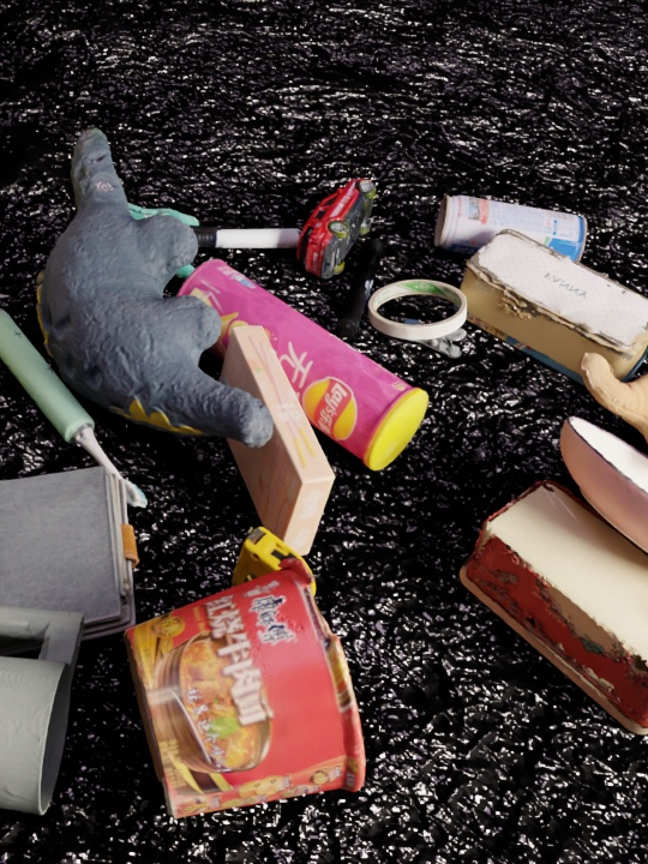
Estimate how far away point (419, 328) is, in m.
0.958
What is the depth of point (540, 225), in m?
1.024
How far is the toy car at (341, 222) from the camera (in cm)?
102.1
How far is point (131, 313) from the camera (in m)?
0.802
